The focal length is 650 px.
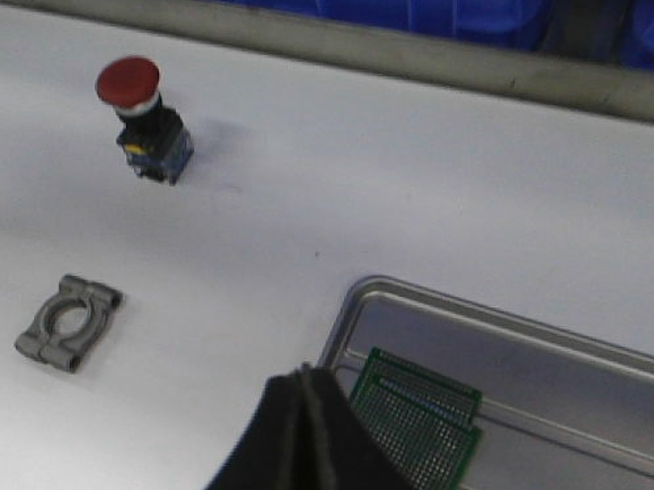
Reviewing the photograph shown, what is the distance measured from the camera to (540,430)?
31.9 cm

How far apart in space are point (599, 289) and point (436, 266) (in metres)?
0.086

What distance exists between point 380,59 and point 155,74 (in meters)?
0.160

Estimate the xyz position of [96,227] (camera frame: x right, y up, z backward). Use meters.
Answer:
(-0.150, 0.011, -0.415)

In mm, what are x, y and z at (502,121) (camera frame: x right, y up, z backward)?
(114, 80, -431)

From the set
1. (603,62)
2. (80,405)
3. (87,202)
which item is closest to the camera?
(80,405)

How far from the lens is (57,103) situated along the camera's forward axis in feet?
1.587

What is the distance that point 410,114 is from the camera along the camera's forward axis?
0.442 metres

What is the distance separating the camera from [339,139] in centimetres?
43.7

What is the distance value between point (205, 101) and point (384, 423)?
0.267m

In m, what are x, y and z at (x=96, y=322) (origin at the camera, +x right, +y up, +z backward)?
(-0.132, -0.044, -0.366)

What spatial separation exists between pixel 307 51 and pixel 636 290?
26.9 cm

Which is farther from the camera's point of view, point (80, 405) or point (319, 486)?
point (80, 405)

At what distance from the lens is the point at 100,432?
1.112ft

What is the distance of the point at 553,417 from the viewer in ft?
1.058

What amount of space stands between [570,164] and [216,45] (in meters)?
0.274

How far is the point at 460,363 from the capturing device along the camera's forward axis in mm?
341

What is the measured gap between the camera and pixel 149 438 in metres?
0.336

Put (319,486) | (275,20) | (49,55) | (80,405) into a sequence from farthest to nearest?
(49,55)
(275,20)
(80,405)
(319,486)

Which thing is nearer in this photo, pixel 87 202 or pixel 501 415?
pixel 501 415

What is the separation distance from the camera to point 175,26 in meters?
0.503

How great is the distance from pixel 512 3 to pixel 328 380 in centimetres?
34.7

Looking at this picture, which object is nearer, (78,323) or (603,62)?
(78,323)
